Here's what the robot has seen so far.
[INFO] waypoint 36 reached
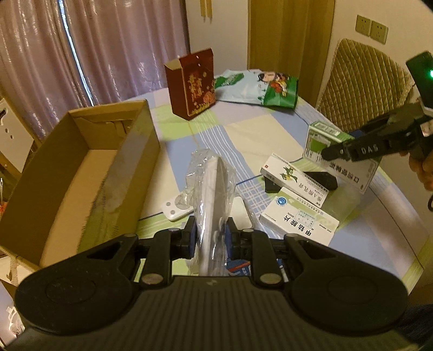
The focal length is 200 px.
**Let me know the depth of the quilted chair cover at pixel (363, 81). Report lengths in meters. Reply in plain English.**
Close to 0.631 m.

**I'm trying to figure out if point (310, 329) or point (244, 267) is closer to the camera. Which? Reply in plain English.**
It looks like point (310, 329) is nearer.

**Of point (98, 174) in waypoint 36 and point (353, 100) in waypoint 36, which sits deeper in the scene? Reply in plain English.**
Point (353, 100) in waypoint 36, I'd say.

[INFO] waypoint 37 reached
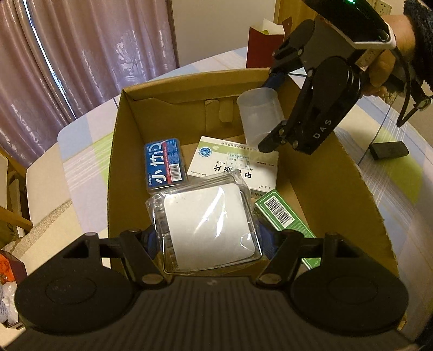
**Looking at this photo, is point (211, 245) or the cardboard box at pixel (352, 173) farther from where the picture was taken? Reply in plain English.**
Probably the cardboard box at pixel (352, 173).

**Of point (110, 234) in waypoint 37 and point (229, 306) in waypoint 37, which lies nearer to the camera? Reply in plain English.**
Point (229, 306) in waypoint 37 sits closer.

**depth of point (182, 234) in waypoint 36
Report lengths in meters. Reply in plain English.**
It's about 0.106 m away.

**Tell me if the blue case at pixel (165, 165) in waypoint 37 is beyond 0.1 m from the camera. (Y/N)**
Y

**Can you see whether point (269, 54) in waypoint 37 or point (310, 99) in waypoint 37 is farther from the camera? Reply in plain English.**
It's point (269, 54) in waypoint 37.

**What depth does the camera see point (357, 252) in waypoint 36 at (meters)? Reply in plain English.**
Somewhere near 0.259 m.

